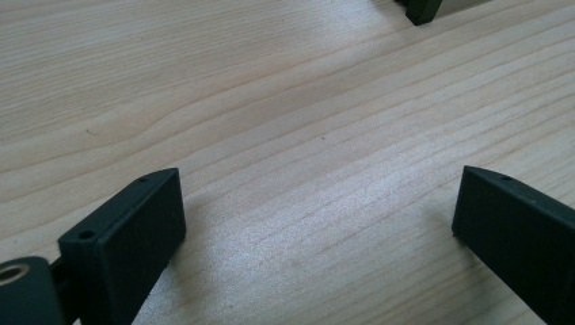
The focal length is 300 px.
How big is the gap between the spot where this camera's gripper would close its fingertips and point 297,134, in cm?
4.2

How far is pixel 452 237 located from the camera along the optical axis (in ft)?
0.413

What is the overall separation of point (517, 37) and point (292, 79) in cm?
14.4

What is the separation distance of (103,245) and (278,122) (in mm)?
105

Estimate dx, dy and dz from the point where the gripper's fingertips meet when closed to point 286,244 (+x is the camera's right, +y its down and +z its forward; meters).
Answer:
(-0.010, 0.027, 0.011)

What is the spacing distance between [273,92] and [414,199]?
0.090 metres

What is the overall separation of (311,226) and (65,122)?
0.450ft

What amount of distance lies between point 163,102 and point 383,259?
0.440 feet

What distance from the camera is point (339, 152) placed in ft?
0.475

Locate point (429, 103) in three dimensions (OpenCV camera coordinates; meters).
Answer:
(0.076, -0.032, 0.158)

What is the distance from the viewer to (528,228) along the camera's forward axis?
0.072 metres

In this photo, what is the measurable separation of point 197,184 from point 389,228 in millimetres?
89

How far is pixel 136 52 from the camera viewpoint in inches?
6.91

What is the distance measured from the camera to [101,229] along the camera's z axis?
63 millimetres

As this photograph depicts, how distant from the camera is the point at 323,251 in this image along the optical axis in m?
0.123

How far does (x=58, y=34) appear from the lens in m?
0.182

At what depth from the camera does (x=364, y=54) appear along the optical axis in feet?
0.574

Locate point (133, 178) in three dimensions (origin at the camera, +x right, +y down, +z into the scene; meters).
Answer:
(-0.072, 0.007, 0.138)

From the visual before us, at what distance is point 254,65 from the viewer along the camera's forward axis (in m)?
0.170

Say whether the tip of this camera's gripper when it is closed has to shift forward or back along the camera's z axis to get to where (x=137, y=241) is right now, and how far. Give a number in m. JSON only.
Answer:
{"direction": "back", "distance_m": 0.043}

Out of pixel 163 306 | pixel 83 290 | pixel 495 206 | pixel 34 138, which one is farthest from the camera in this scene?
pixel 34 138

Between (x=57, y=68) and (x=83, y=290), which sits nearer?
(x=83, y=290)

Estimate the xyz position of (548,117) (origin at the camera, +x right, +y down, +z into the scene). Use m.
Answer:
(0.138, -0.024, 0.154)

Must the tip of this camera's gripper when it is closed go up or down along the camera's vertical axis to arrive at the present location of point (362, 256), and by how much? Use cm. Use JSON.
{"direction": "down", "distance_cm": 3.2}

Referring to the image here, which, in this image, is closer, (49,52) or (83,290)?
(83,290)

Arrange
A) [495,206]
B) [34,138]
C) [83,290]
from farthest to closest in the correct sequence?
1. [34,138]
2. [495,206]
3. [83,290]

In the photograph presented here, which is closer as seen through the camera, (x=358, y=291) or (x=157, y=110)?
(x=358, y=291)
